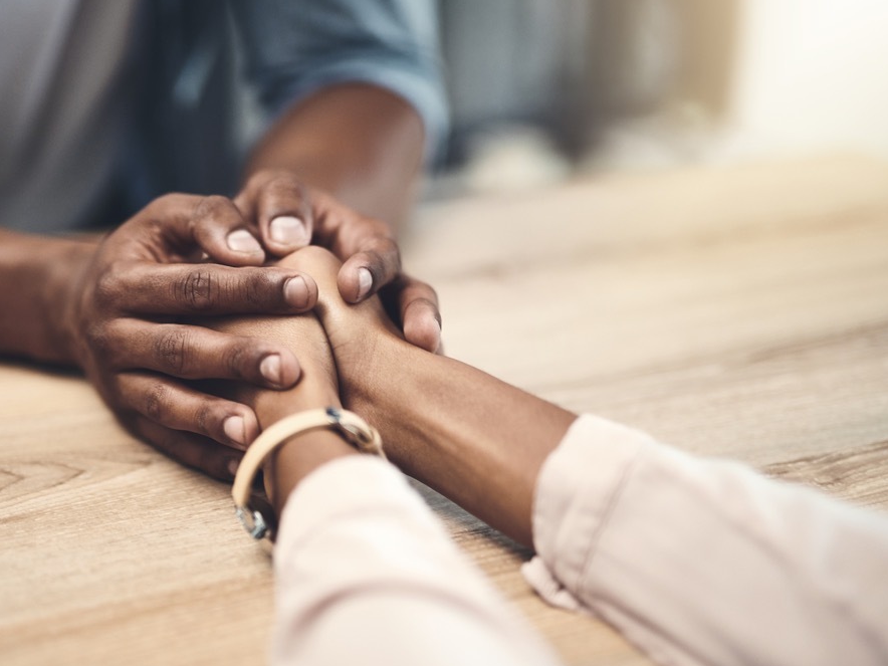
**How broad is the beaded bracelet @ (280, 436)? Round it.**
0.06 m

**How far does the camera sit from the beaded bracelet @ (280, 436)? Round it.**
0.56 m

